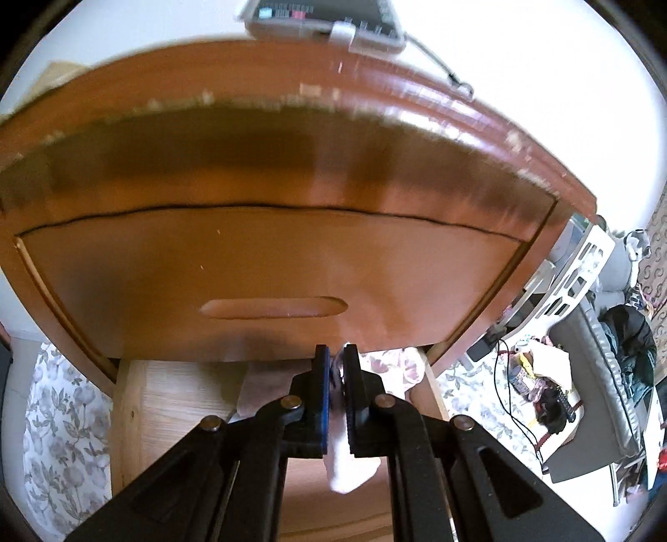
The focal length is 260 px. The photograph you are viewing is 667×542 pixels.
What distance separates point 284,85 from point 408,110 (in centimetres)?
5.0

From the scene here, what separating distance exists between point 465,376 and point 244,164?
2.105ft

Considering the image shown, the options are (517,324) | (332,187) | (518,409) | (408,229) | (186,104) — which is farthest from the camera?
(517,324)

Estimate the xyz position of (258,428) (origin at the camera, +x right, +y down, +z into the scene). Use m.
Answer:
(-0.021, 0.040, 0.061)

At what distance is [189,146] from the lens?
7.8 centimetres

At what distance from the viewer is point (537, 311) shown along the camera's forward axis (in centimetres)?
51.7

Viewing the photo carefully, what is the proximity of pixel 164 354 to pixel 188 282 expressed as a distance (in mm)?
93

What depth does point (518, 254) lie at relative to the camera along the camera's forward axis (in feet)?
0.55

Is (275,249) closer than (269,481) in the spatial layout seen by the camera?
No

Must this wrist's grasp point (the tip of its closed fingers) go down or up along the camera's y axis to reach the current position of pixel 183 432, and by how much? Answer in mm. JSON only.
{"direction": "down", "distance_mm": 129}

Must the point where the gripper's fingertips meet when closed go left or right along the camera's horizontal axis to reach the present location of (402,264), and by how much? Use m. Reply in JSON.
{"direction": "right", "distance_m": 0.043}

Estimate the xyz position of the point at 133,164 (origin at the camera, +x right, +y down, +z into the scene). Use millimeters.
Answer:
(-84, -52, 73)

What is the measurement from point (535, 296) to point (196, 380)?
2.555 ft

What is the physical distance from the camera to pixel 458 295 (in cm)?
19.5

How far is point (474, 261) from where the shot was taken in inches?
6.59

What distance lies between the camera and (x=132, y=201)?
0.279 feet

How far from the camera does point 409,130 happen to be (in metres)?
0.09

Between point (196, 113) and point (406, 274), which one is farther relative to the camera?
point (406, 274)

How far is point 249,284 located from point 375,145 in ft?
0.32

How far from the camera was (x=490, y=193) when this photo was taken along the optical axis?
4.81 inches

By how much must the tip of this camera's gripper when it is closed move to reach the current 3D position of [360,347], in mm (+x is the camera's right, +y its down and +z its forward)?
(25, 19, 93)

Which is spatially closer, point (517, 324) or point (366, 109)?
point (366, 109)

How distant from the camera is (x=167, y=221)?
99mm

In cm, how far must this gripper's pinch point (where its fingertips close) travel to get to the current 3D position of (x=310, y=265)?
4.9

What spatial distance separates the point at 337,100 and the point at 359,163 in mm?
31

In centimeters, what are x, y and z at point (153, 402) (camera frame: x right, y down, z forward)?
(-21.4, 13.8, 22.8)

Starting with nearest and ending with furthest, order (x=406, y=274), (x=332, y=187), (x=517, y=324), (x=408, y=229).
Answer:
(x=332, y=187) < (x=408, y=229) < (x=406, y=274) < (x=517, y=324)
